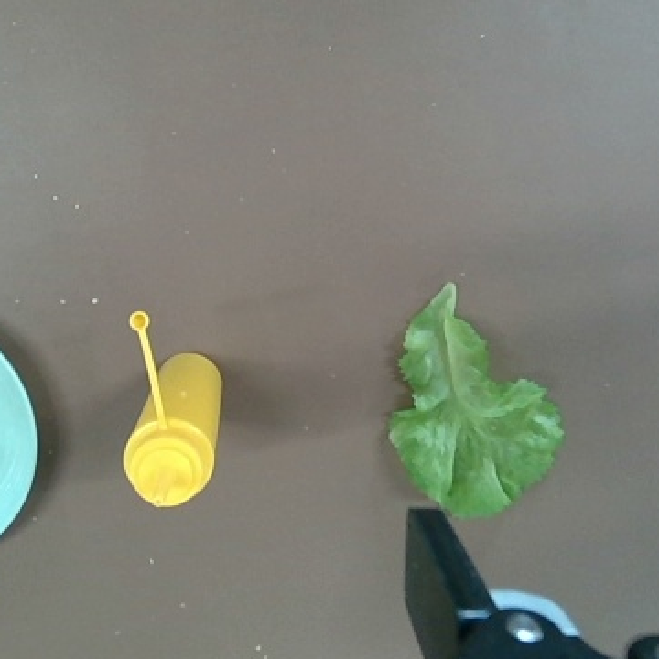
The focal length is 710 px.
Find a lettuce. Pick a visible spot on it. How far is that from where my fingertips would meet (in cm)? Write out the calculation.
Where the fingertips would meet: pixel (205, 524), depth ≈ 16.4 cm
Lettuce: pixel (465, 418), depth ≈ 49.9 cm
Forward = object depth - fingertip depth = 49.9 - 16.4 = 33.5 cm
Right of the fingertips ≈ 16.2 cm
Down from the fingertips ≈ 4.8 cm
Distance = √(forward² + right² + down²) = √(33.5² + 16.2² + 4.8²) = 37.5 cm
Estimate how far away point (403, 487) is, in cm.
52.1
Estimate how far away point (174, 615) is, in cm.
53.6
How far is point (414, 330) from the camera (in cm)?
49.9
